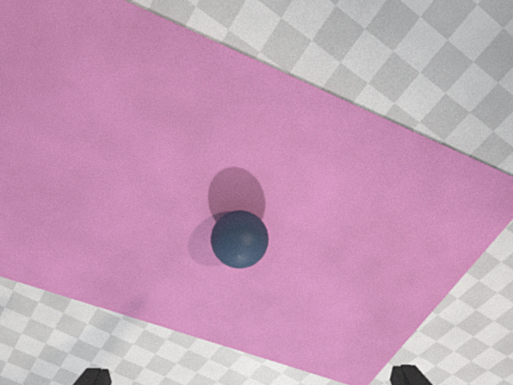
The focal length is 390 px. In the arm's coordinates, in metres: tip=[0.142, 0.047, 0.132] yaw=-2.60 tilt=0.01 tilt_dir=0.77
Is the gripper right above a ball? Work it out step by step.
Ball: at (239, 239)
Where the gripper would land: (249, 163)
Gap right in the image ≈ -0.007 m
Gap up in the image ≈ -0.033 m
Image right, in the arm's axes = (cos(yaw), sin(yaw)) = (cos(-2.60), sin(-2.60)) = (-0.857, -0.516)
Image up, in the arm's axes = (-sin(yaw), cos(yaw)) = (0.516, -0.857)
Move = gap right × image right + gap up × image up = -0.007 × (-0.857, -0.516) + (-0.033) × (0.516, -0.857) = (-0.011, 0.032) m
Target = tip + move = (0.142, 0.047) + (-0.011, 0.032) = (0.131, 0.079) m
Distance to move = √((-0.011)² + 0.032²) = 0.034 m
Lined up (within 0.02 m)? 0.034 ≥ 0.02, so no
